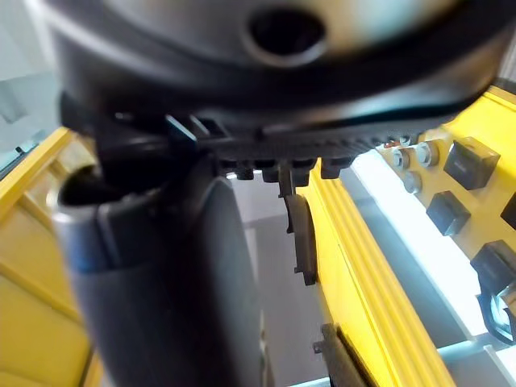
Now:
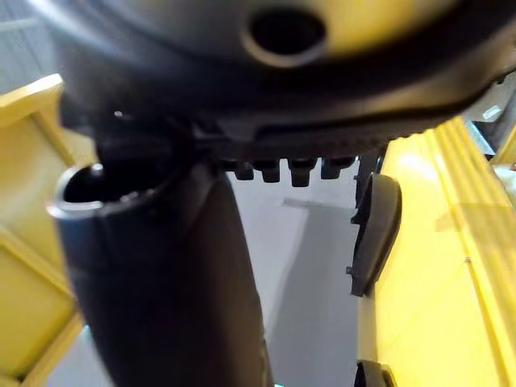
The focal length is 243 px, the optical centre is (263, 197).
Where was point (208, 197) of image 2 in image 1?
on the gripper
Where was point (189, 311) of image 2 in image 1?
on the gripper
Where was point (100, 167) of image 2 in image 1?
on the gripper
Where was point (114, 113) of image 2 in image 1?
on the gripper
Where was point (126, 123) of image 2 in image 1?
on the gripper
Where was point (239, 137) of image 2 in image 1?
on the gripper
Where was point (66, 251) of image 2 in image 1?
on the gripper
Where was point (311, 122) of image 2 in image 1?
on the gripper
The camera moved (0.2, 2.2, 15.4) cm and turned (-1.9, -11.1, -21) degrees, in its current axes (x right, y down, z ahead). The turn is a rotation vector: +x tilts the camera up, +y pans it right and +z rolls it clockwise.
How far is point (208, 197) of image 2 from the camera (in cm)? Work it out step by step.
In image 1: it moves with the camera, so can't triangulate
Depth by eye ~ 6.2 cm
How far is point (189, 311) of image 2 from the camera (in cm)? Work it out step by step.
In image 1: it moves with the camera, so can't triangulate
Depth by eye ~ 5.6 cm
